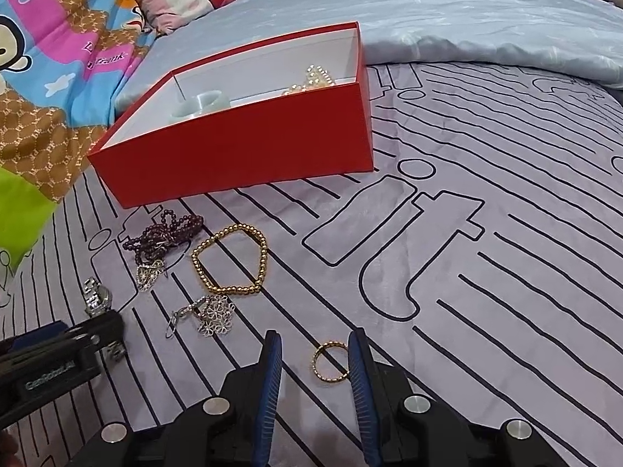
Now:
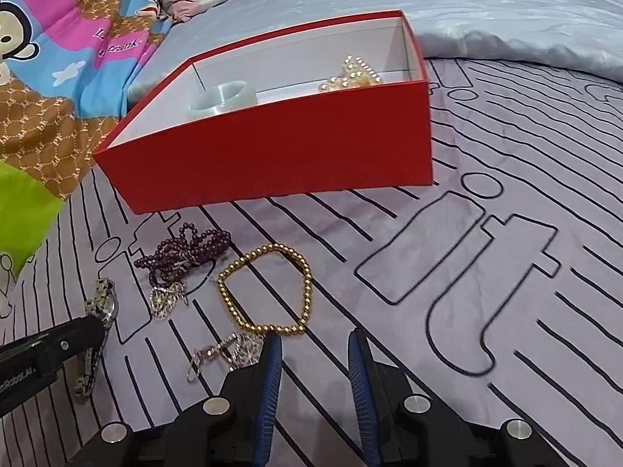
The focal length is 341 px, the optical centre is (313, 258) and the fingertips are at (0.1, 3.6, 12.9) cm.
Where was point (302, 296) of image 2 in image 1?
[259, 263]
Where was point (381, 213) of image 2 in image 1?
[327, 195]
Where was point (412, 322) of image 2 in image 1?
[348, 279]
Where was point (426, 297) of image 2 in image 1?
[361, 259]
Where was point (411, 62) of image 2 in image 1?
[356, 68]
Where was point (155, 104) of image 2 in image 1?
[140, 112]
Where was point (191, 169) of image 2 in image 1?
[171, 166]
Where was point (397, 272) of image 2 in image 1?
[337, 240]
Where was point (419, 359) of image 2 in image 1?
[354, 310]
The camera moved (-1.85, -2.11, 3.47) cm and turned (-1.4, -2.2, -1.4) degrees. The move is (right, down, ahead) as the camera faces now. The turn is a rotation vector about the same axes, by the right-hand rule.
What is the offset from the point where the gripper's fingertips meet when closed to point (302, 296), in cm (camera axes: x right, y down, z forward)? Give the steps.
Same point in image 1: (259, 263)
Lens distortion: small
Without the rotation = (259, 263) rotated by (1.4, 2.2, 1.4) degrees = (272, 254)
Shift in y = 254 - 296 = -42 px
Pixels from centre = 254 - 258 = -4 px
Depth = (focal length · move down - pixels from centre · move ahead) / shift = (341 · (-2.11) - (-4) · 3.47) / (-42) = (-719.51 - (-13.88)) / (-42) = -705.63 / (-42) = 16.8 cm
Right of the camera = (x - centre x) · depth / focal length = (302 - 313) · 16.8 / 341 = -0.5 cm
Down from the camera = (y - centre y) · depth / focal length = (296 - 258) · 16.8 / 341 = 1.9 cm
From the fingertips = (right, down, depth) - fingertips = (-0.5, 1.9, 16.8) - (0.1, 3.6, 12.9) = (-0.6, -1.7, 3.9) cm
Would the fingertips close on that exact spot? no
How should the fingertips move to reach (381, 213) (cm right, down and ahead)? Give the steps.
Same point in image 1: (327, 195)
Lens distortion: small
Without the rotation = (327, 195) rotated by (1.4, 2.2, 1.4) degrees = (342, 187)
Shift in x = 342 - 381 = -39 px
Pixels from centre = 342 - 313 = 29 px
Depth = (focal length · move right - pixels from centre · move ahead) / shift = (341 · (-1.85) - 29 · 3.47) / (-39) = (-630.85 - 100.63) / (-39) = -731.48 / (-39) = 18.8 cm
Right of the camera ≈ 3.9 cm
Down from the camera ≈ -2.5 cm
From the fingertips = (right, down, depth) - fingertips = (3.9, -2.5, 18.8) - (0.1, 3.6, 12.9) = (3.8, -6.1, 5.9) cm
Would the fingertips close on that exact spot? no
